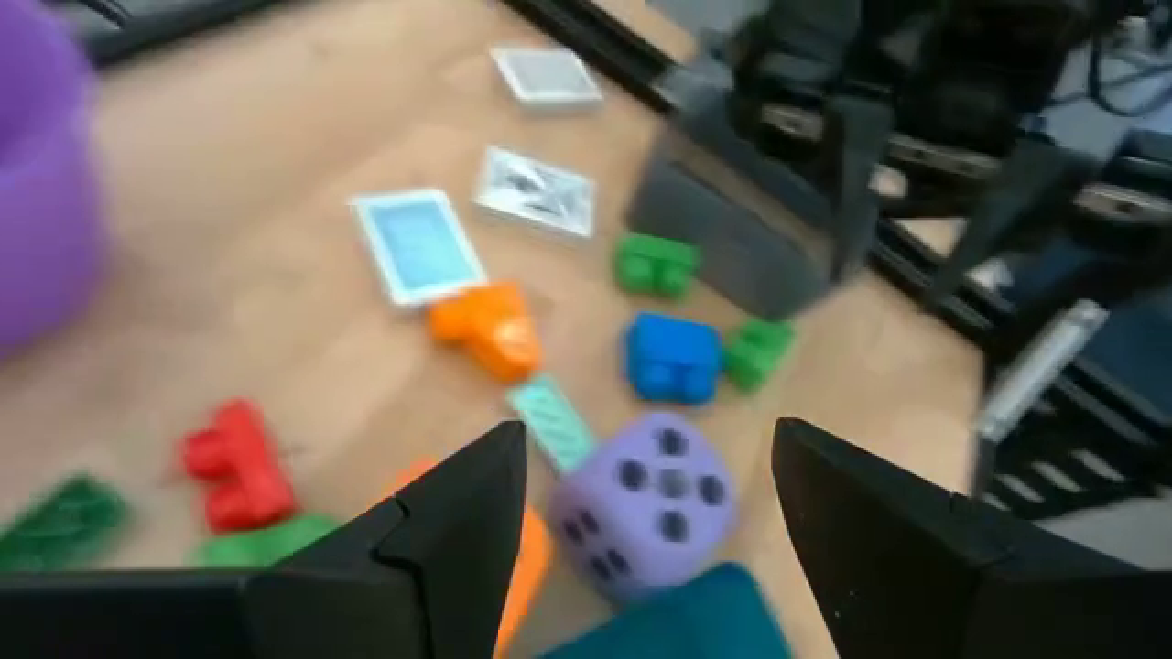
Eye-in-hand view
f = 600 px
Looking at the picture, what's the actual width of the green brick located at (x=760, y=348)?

4.8 cm

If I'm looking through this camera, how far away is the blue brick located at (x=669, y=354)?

43.2 cm

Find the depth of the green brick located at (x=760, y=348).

46.7 cm

